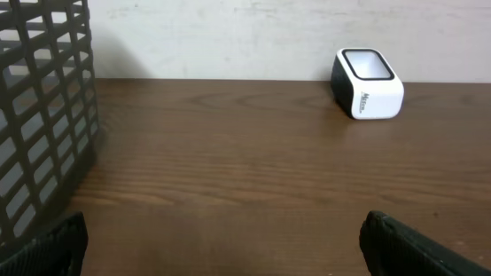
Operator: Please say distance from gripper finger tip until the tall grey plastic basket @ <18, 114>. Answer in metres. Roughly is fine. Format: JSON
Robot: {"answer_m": 0.20}
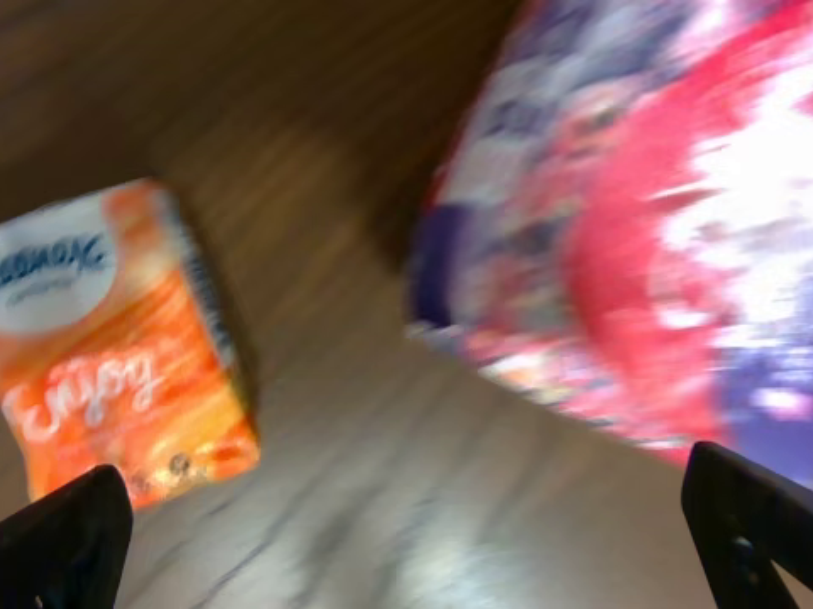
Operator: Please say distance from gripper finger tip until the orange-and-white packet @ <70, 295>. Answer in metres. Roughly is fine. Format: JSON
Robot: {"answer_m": 0.08}
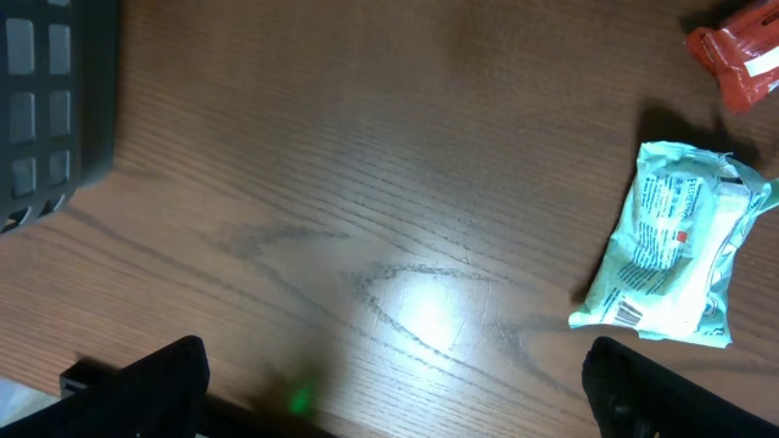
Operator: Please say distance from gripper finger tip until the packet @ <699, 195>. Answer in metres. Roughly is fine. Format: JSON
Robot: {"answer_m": 0.19}
